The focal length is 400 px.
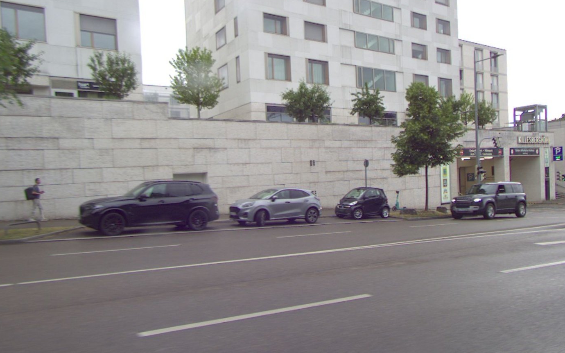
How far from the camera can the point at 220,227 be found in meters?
15.0

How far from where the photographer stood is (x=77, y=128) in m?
19.1

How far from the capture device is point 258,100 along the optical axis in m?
30.3

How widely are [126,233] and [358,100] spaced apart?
22.2 metres

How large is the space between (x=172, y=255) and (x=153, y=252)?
2.43ft

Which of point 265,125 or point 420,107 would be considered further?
point 265,125

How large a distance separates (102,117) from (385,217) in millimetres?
14774

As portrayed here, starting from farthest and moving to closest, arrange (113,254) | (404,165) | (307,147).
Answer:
(307,147), (404,165), (113,254)

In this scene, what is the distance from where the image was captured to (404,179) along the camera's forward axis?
3190 centimetres

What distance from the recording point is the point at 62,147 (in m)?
18.7

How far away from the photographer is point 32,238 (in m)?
11.7

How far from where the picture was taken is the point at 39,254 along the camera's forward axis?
875cm

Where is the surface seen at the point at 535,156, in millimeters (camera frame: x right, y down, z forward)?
(26943, -2056, 43619)

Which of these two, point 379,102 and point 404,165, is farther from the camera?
point 379,102

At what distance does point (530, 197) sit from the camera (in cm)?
4410

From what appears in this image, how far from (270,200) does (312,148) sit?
1100 centimetres

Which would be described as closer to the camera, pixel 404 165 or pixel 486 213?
pixel 486 213

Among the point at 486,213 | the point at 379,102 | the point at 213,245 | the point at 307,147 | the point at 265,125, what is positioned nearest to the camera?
the point at 213,245

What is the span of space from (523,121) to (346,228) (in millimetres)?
39493

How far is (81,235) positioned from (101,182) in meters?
7.79

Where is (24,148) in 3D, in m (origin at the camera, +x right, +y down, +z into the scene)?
(-11.59, -1.21, 17.88)

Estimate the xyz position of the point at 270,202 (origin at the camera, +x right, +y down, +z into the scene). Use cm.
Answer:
(-50, 102, 1656)

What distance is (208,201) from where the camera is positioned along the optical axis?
15.0 metres
